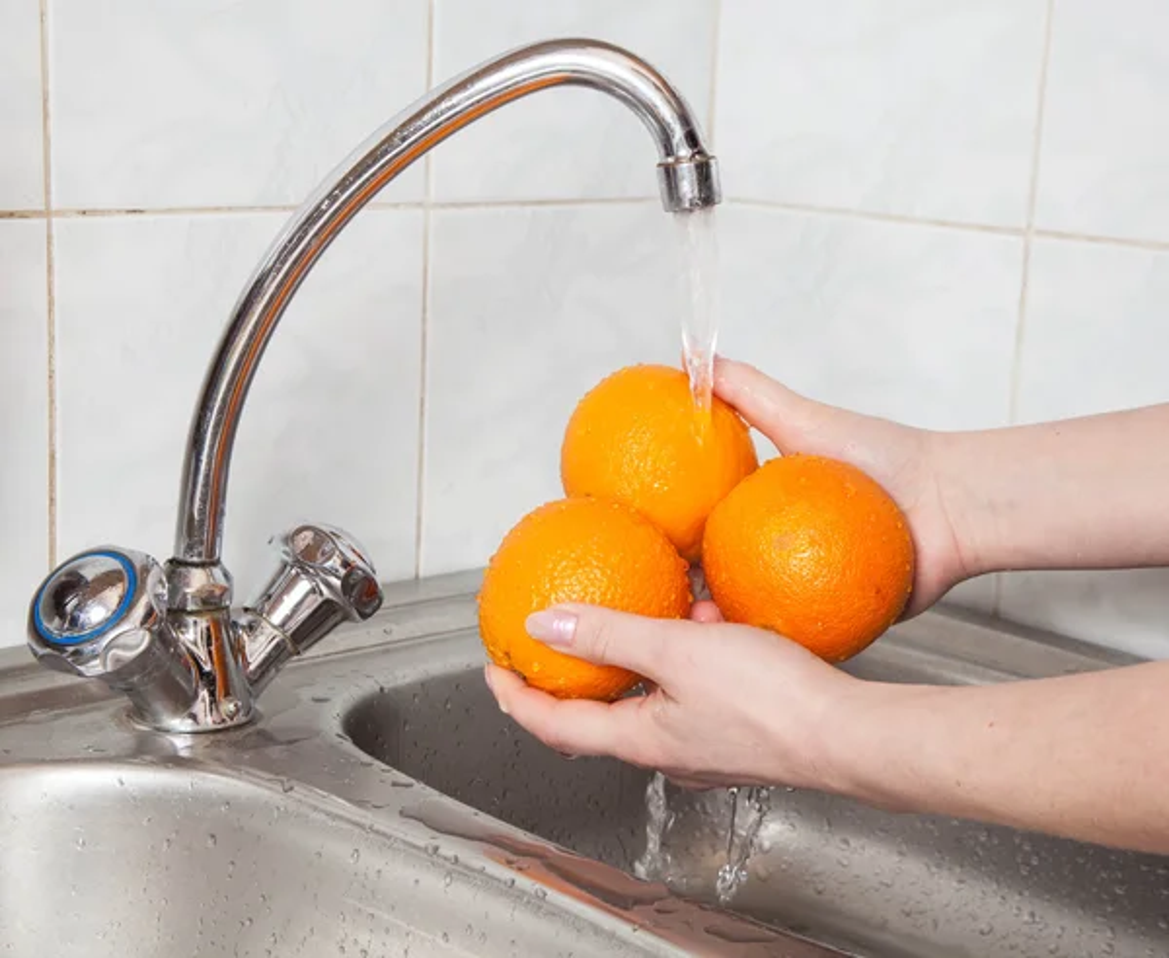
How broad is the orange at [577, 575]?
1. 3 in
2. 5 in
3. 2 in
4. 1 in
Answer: 1
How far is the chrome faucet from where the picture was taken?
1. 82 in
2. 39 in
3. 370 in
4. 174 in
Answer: 2
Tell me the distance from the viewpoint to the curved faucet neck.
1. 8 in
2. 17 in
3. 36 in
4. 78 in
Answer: 3
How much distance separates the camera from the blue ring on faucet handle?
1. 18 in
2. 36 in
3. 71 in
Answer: 2
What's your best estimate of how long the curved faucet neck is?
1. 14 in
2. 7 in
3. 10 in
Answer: 3
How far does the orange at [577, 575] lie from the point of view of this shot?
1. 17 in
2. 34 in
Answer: 2
